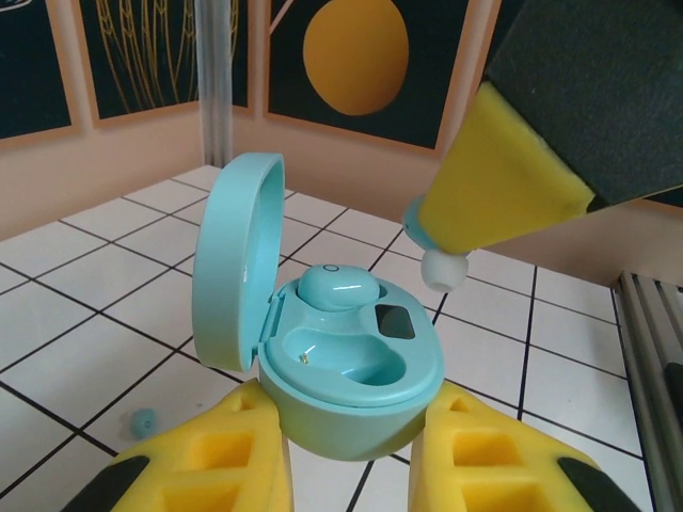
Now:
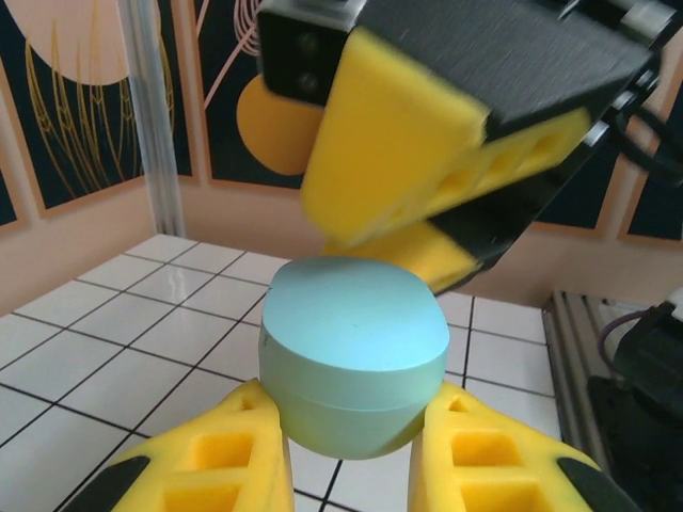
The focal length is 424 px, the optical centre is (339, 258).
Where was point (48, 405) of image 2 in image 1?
[92, 313]
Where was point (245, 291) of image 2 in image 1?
[295, 230]
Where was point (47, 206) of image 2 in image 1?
[101, 116]
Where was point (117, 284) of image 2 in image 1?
[164, 207]
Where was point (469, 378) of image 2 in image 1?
[532, 346]
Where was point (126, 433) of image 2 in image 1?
[166, 354]
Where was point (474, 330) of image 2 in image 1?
[537, 299]
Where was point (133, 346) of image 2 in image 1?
[179, 268]
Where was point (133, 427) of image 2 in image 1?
[177, 346]
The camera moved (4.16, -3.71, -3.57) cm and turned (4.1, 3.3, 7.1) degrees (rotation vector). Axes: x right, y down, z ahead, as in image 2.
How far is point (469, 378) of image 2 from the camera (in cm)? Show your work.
Same point in image 1: (532, 346)
Lens distortion: small
Without the rotation = (532, 346) rotated by (-4.1, -3.3, -7.1) degrees = (517, 352)
Parallax in x = 517 − 469 = 48 px
Pixels from centre = 517 − 339 = 178 px
Depth = (focal length × move right − pixels from centre × move ahead) / parallax = (424 × 4.16 − 178 × (-3.57)) / 48 = (1763.84 − (-635.46)) / 48 = 2399.3 / 48 = 50.0 cm
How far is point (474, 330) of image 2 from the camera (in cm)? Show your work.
Same point in image 1: (537, 299)
Lens distortion: small
Without the rotation = (537, 299) rotated by (-4.1, -3.3, -7.1) degrees = (515, 305)
Parallax in x = 515 − 474 = 41 px
Pixels from centre = 515 − 339 = 176 px
Depth = (focal length × move right − pixels from centre × move ahead) / parallax = (424 × 4.16 − 176 × (-3.57)) / 41 = (1763.84 − (-628.32)) / 41 = 2392.16 / 41 = 58.3 cm
